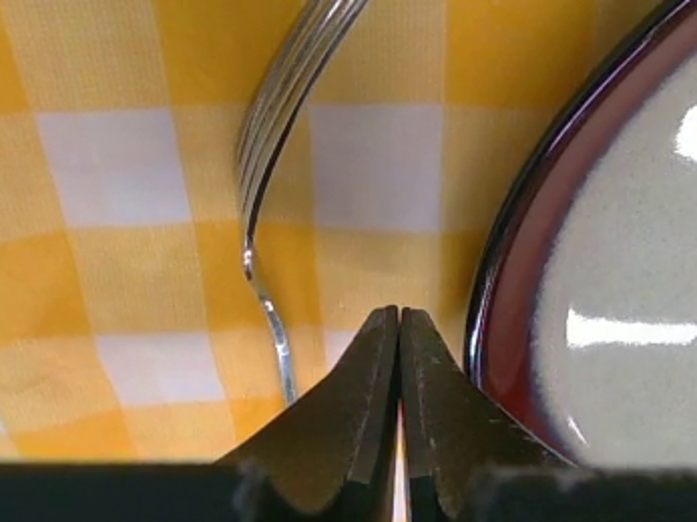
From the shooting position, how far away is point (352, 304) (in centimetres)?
16.9

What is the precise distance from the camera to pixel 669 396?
0.177m

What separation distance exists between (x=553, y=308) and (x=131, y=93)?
9.2 centimetres

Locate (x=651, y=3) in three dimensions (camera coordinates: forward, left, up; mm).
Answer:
(126, -50, 43)

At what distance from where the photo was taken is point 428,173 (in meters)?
0.149

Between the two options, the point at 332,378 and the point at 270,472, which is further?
the point at 332,378

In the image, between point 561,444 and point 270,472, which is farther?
point 561,444

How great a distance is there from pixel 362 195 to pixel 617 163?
0.048m

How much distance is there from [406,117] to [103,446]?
0.116 metres

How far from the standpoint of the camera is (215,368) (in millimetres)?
183

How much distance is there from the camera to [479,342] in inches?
6.02

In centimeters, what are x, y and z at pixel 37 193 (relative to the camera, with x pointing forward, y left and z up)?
(15.6, 6.0, 1.3)

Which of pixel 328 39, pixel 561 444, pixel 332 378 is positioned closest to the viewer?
pixel 332 378

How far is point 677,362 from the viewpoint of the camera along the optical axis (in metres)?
0.170

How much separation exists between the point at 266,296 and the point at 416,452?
0.091 m

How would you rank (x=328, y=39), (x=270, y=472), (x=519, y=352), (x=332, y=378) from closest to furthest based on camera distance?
1. (x=270, y=472)
2. (x=332, y=378)
3. (x=328, y=39)
4. (x=519, y=352)

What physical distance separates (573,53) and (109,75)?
82 mm

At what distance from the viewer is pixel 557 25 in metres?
0.130

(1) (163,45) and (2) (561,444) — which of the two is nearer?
(1) (163,45)

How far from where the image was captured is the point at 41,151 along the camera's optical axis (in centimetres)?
15.1

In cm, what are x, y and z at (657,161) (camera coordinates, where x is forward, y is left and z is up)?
(14.0, -5.7, 1.8)

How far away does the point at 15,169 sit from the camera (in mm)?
153
